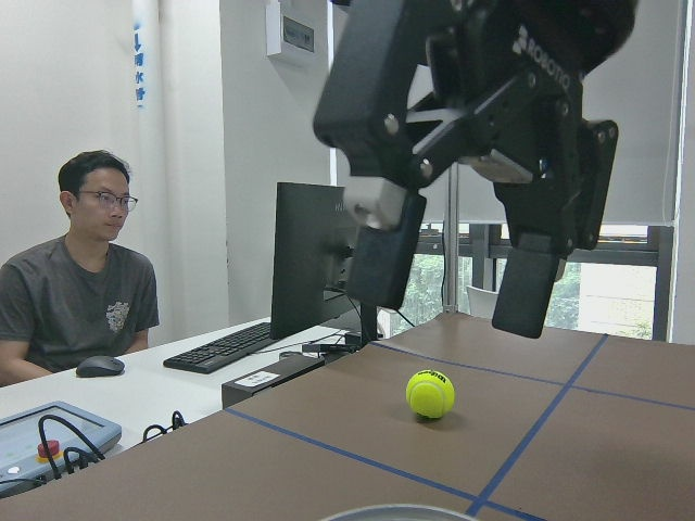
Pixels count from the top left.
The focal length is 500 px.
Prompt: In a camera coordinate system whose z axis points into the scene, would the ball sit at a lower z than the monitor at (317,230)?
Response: yes

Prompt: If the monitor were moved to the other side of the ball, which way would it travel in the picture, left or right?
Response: right

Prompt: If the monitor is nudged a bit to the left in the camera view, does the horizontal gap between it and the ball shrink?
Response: no

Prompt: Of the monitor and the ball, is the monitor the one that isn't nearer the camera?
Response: yes

